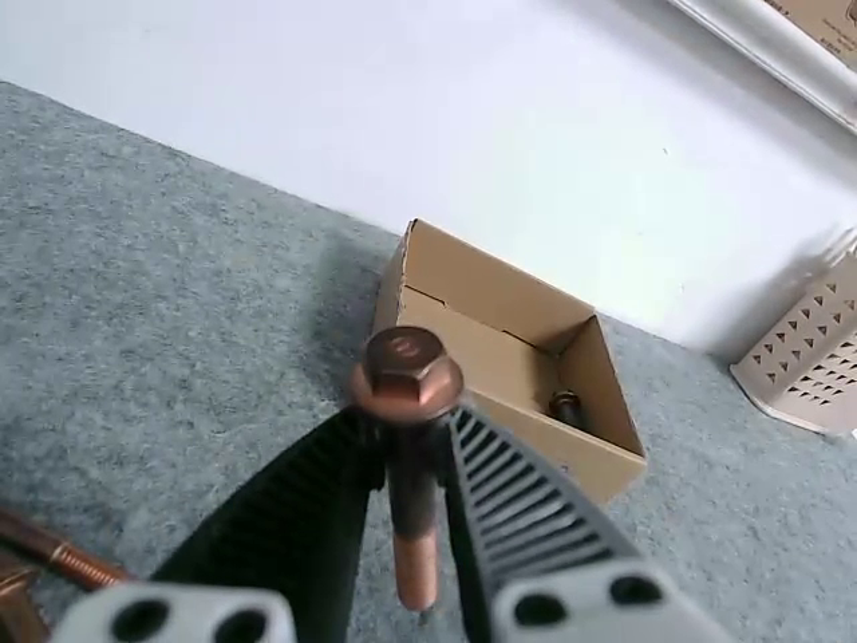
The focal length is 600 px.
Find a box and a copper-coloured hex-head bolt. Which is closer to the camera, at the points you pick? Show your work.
Box: pixel (525, 340), depth ~ 46.2 cm
Copper-coloured hex-head bolt: pixel (406, 381), depth ~ 10.9 cm
Compare the depths: 10.9 < 46.2
Closer to the camera: copper-coloured hex-head bolt
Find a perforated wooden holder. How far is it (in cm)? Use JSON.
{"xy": [798, 374], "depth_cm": 58.9}
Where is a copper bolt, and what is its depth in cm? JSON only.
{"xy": [34, 541], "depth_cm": 19.5}
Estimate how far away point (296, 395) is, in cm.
30.8
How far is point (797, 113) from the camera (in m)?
0.492
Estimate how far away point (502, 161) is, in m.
0.485
